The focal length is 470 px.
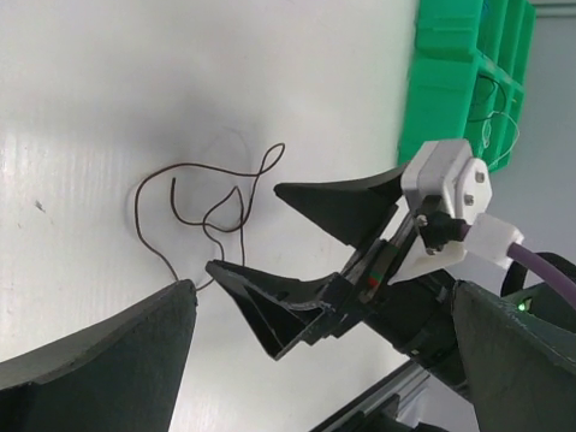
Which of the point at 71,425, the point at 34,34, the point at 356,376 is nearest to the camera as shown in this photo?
the point at 71,425

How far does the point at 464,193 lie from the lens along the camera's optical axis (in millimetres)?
221

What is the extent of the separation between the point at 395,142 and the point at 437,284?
0.356 metres

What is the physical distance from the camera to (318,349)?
1.780 feet

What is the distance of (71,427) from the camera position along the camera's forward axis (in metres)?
0.080

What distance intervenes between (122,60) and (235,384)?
0.283 metres

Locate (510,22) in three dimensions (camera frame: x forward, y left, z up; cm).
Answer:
(72.2, -35.0, 30.5)

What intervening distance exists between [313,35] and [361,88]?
0.352 feet

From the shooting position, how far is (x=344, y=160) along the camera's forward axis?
1.669 feet

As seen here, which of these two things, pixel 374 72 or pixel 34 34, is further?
pixel 374 72

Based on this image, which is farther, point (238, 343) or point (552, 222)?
point (552, 222)

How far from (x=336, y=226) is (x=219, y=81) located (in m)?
0.136

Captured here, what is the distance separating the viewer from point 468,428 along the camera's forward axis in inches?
37.40

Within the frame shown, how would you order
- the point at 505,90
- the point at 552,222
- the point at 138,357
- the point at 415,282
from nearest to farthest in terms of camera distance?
the point at 138,357 → the point at 415,282 → the point at 505,90 → the point at 552,222

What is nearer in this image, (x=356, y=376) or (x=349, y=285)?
(x=349, y=285)

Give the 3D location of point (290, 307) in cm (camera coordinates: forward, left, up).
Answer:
(26.2, -0.2, -5.1)

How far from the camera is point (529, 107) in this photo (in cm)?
88.8

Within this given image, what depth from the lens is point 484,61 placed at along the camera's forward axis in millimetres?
579

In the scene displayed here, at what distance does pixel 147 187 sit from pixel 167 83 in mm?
66

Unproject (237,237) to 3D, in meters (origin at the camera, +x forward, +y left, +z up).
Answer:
(0.387, 0.040, -0.018)

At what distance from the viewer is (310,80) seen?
0.428 metres

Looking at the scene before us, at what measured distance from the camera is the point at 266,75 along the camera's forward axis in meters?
0.380

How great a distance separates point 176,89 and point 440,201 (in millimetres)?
187
